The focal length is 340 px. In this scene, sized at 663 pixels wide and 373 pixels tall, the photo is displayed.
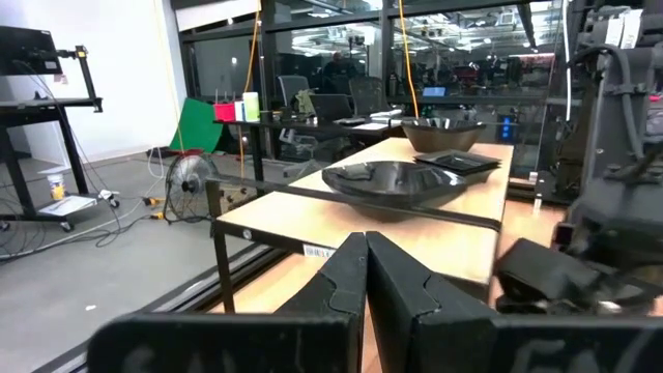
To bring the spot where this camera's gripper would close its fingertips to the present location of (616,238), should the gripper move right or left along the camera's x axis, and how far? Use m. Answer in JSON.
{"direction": "right", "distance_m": 0.191}

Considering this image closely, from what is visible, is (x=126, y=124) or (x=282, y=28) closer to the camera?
(x=282, y=28)

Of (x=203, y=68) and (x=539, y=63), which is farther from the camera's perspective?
(x=203, y=68)

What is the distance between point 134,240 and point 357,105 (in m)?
2.249

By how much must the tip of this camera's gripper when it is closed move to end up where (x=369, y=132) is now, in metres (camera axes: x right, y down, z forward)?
(0.210, -0.379, 2.009)

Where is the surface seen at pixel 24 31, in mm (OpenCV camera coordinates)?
(-2370, -1204, 2544)

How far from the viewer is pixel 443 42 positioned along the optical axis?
3532 mm

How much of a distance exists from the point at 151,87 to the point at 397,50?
341.6 centimetres

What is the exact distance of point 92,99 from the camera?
2.845 m

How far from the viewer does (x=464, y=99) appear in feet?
11.519

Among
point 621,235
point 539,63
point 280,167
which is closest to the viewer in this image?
point 621,235

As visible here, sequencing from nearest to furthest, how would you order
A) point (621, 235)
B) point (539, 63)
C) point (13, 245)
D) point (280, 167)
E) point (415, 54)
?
point (621, 235) < point (13, 245) < point (539, 63) < point (415, 54) < point (280, 167)

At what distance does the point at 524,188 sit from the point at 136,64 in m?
5.094

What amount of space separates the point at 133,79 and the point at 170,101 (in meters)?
0.576

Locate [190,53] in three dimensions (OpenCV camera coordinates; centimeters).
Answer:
(-206.2, -194.1, 475.9)

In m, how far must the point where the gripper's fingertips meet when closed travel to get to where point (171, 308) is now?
0.332

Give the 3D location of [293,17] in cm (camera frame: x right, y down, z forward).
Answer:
(-48.4, -204.5, 396.3)

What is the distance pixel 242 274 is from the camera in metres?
0.427

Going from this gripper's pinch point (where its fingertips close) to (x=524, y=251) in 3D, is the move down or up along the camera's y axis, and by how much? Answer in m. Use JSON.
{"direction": "down", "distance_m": 0.025}

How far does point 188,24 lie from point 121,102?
137.5 cm

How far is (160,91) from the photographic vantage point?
477.9 centimetres

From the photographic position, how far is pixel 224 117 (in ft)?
9.244

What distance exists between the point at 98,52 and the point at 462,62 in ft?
14.094

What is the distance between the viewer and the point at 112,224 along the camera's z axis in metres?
2.863

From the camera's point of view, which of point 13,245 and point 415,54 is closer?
point 13,245

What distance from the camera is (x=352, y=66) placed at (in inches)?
153.03

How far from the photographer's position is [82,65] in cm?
276.9
